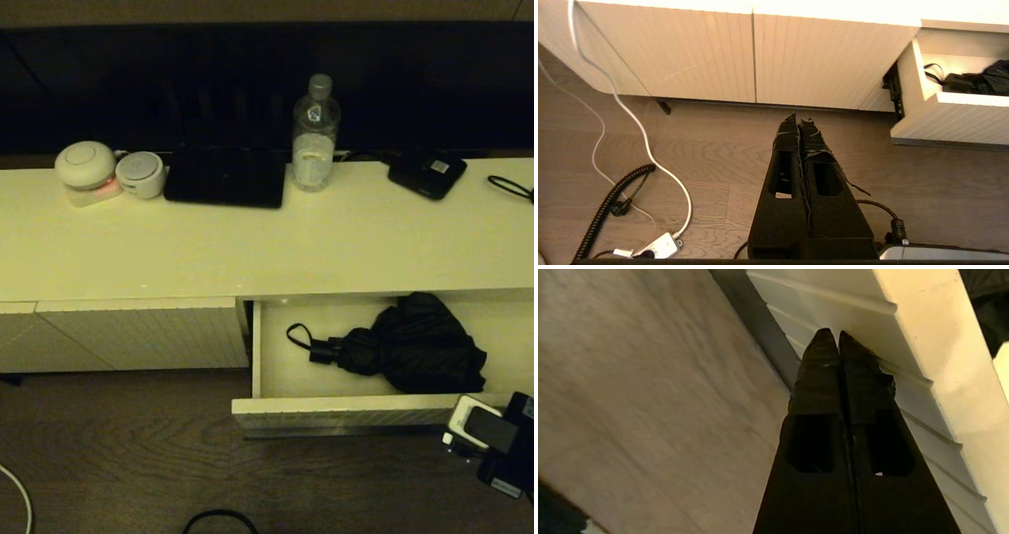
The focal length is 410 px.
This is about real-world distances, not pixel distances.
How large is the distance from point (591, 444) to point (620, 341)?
130 mm

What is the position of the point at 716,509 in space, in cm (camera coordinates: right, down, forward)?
(-7.8, 15.0, 57.9)

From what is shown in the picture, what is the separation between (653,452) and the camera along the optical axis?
52.6 centimetres

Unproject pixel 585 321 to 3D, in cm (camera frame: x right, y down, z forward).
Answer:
(-20.7, -9.0, 45.2)

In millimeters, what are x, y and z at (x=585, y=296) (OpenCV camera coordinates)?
(-204, -115, 444)

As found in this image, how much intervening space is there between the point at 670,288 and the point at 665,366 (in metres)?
0.093

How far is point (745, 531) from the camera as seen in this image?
0.605m

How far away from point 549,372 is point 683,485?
0.215 meters

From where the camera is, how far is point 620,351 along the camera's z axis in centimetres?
47.3

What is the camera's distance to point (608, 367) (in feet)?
1.560

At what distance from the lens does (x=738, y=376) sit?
1.719 ft

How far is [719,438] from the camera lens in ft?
1.788

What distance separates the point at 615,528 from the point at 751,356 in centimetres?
28.2

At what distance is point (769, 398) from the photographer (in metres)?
0.547

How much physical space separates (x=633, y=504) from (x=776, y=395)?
0.757ft

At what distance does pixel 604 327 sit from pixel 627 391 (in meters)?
0.079

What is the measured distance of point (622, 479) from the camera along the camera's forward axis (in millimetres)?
525

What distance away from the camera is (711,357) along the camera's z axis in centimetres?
50.6

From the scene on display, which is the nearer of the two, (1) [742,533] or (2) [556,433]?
(2) [556,433]

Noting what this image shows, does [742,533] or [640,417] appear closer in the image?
[640,417]
